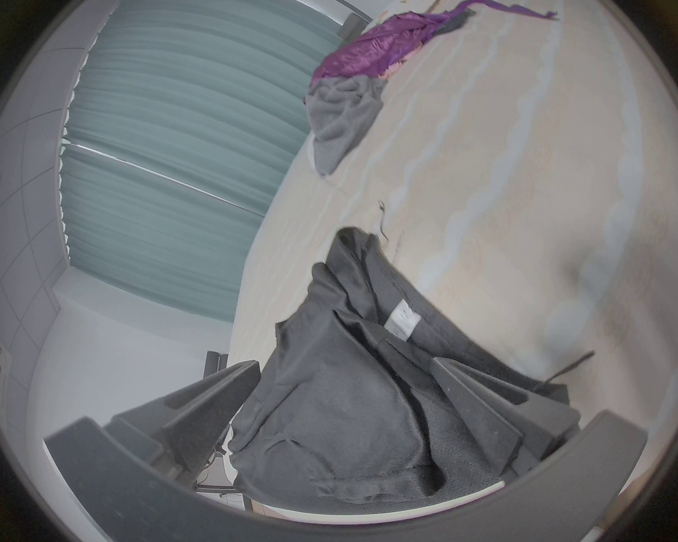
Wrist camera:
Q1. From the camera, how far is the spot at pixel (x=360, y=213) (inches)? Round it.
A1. The spot at pixel (x=360, y=213) appears at a camera distance of 8 in.

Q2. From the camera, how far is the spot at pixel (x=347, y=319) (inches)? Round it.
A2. The spot at pixel (x=347, y=319) appears at a camera distance of 6 in.

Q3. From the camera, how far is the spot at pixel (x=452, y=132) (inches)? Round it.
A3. The spot at pixel (x=452, y=132) appears at a camera distance of 5 in.

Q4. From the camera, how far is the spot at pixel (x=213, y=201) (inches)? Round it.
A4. The spot at pixel (x=213, y=201) appears at a camera distance of 54 in.

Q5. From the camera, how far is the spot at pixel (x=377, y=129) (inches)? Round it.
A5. The spot at pixel (x=377, y=129) appears at a camera distance of 9 in.

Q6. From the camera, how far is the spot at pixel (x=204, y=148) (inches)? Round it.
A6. The spot at pixel (x=204, y=148) appears at a camera distance of 43 in.

